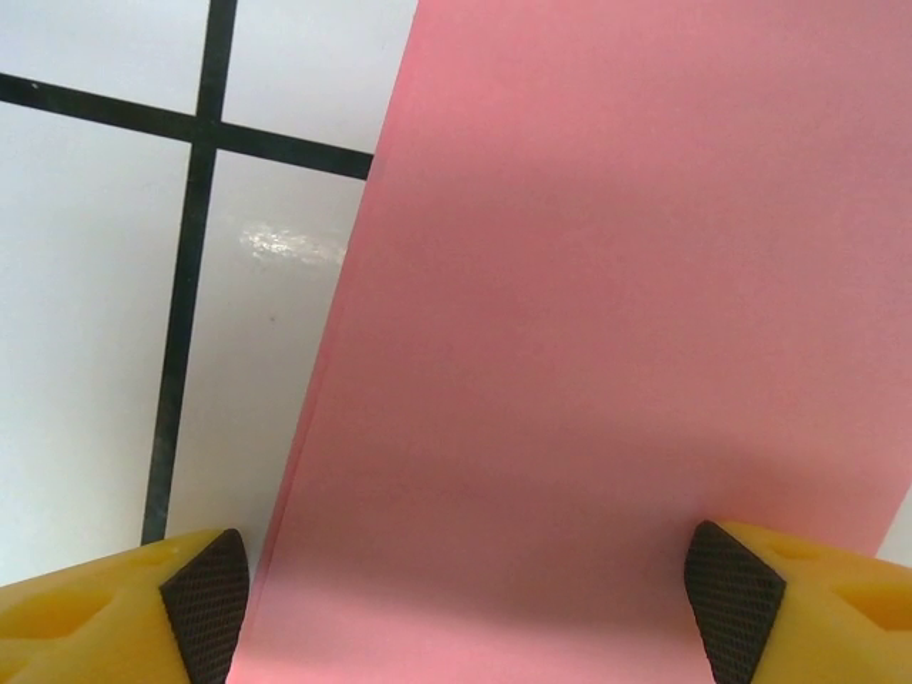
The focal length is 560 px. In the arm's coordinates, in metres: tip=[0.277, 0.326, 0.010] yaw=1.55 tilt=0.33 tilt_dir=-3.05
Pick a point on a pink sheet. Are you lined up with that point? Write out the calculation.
Pink sheet: pixel (622, 317)
Spot straight below the gripper: (468, 550)
Offset right in the image ≈ 0.025 m
Offset up in the image ≈ 0.040 m
Image right, in the arm's axes = (cos(yaw), sin(yaw)) = (cos(1.55), sin(1.55)) = (0.021, 1.000)
Image up, in the arm's axes = (-sin(yaw), cos(yaw)) = (-1.000, 0.021)
Move = offset right × image right + offset up × image up = 0.025 × (0.021, 1.000) + 0.040 × (-1.000, 0.021) = (-0.039, 0.026) m
Goal = tip + move = (0.277, 0.326) + (-0.039, 0.026) = (0.238, 0.352) m
Distance to move = √((-0.039)² + 0.026²) = 0.047 m
Lined up (within 0.02 m)? 0.047 ≥ 0.02, so no
